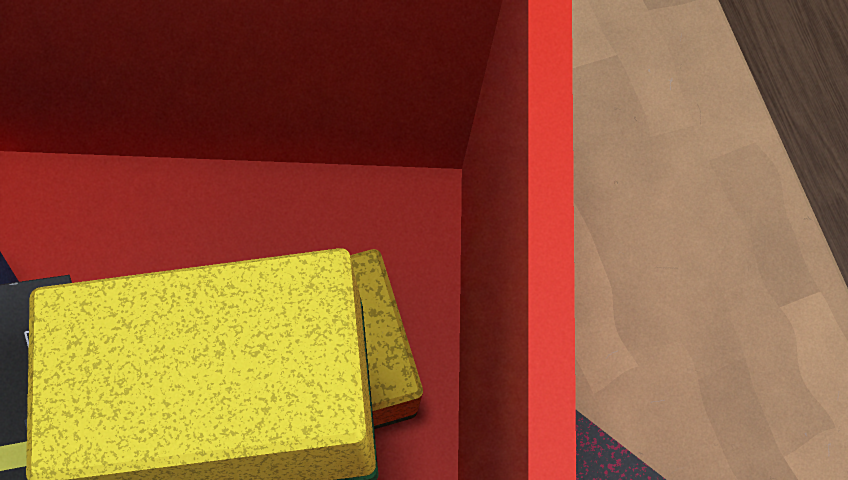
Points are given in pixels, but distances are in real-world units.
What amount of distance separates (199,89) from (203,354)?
0.16 m

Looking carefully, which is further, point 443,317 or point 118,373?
point 443,317

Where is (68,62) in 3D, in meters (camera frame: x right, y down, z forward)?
(-0.120, -0.060, 0.558)

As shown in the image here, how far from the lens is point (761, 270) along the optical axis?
648 mm

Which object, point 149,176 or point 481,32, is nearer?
point 481,32

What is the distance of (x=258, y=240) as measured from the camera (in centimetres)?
63.6

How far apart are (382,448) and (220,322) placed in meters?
0.18

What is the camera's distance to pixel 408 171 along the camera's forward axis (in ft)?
2.13

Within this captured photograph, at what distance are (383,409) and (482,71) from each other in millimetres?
124

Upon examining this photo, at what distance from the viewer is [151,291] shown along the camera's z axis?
45.0 centimetres

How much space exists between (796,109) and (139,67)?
1.20m

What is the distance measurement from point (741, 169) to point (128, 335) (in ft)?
1.00

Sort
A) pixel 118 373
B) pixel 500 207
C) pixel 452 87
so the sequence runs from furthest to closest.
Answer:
pixel 452 87 → pixel 500 207 → pixel 118 373

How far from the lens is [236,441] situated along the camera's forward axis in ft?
1.40

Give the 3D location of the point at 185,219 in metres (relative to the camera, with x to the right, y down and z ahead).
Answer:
(-0.092, -0.008, 0.637)

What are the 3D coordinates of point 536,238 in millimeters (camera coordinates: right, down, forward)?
(28, 0, 414)

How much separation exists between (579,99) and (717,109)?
0.06 m

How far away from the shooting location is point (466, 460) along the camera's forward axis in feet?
1.90

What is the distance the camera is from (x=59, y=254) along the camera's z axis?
630mm

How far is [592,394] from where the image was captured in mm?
629

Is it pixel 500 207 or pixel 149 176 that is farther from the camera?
pixel 149 176

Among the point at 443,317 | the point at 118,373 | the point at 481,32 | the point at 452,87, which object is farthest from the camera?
the point at 443,317

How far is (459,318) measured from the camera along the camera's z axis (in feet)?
2.07
